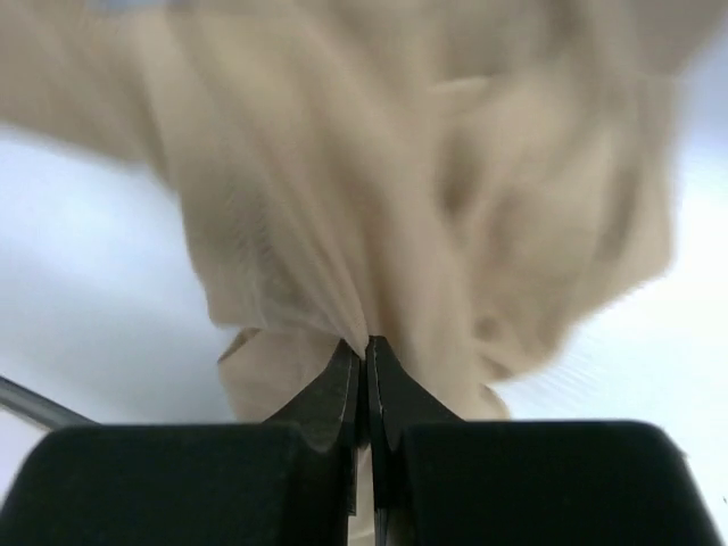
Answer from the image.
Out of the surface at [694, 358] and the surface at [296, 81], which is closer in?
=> the surface at [296, 81]
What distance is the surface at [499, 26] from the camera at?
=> about 18.2 centimeters
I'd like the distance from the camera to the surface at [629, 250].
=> about 19.2 centimeters
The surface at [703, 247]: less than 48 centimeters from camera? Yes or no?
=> yes
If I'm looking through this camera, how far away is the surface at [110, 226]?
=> about 22.5 centimeters
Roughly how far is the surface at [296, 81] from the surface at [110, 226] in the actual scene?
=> about 12.7 centimeters
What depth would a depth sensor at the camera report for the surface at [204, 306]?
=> about 22.6 centimeters
